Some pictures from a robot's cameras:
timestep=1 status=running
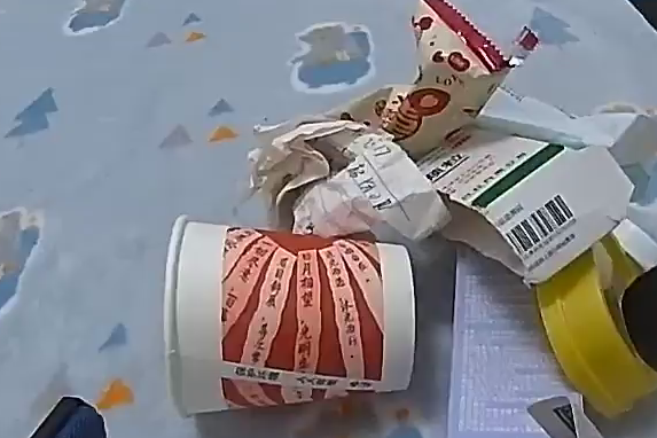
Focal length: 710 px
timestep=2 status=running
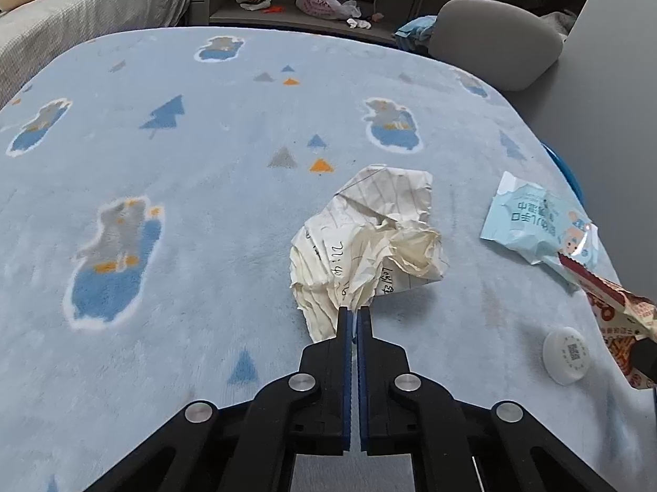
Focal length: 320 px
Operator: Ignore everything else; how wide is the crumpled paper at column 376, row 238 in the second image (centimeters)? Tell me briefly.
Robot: Best guess: 7.4 centimetres.
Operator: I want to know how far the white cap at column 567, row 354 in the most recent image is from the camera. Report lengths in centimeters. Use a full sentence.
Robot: The camera is 16.3 centimetres from the white cap at column 567, row 354 in the most recent image.
